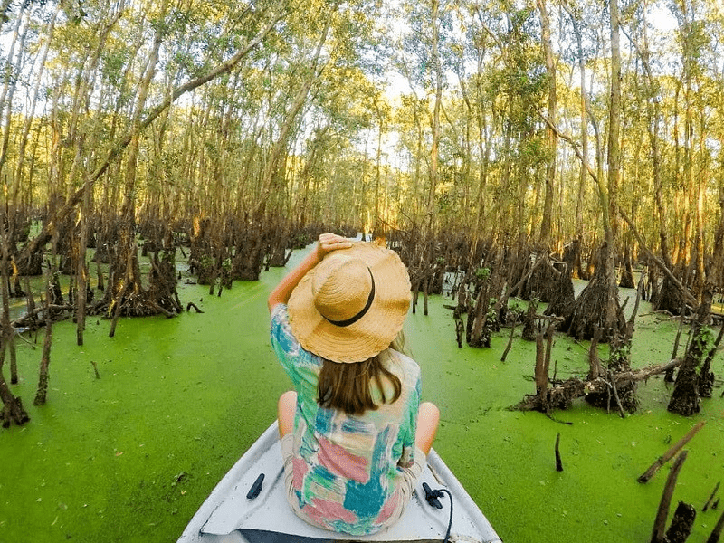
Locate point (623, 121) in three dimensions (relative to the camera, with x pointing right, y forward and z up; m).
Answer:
(8.48, 14.02, 4.86)

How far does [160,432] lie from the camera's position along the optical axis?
2.41 m

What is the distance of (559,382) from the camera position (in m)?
3.16

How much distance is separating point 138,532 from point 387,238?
16.7 metres

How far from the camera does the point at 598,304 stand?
474 centimetres

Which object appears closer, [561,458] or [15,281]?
[561,458]

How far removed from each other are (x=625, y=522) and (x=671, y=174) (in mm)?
15581

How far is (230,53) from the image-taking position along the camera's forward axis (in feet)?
27.4

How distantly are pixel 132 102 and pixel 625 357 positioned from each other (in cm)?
1390

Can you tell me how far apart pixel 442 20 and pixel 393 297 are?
13.1 metres

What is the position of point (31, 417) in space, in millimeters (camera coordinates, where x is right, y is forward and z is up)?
(-1838, 2398, -812)

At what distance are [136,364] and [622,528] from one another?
130 inches

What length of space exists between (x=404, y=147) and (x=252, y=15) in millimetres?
22885

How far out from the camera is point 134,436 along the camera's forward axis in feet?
7.68

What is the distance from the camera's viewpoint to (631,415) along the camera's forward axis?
3004 mm

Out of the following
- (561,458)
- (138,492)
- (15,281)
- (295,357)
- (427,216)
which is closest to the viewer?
(295,357)

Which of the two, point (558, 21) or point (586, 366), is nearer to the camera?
point (586, 366)

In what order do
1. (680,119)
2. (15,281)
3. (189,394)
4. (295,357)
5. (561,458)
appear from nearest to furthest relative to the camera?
(295,357) < (561,458) < (189,394) < (15,281) < (680,119)

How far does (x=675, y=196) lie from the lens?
12000 millimetres

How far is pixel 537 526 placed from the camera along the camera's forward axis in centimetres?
186

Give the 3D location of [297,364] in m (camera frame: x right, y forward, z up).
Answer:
(-0.18, 1.22, -0.26)

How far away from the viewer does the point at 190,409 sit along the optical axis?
271cm

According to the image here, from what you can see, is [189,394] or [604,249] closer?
[189,394]
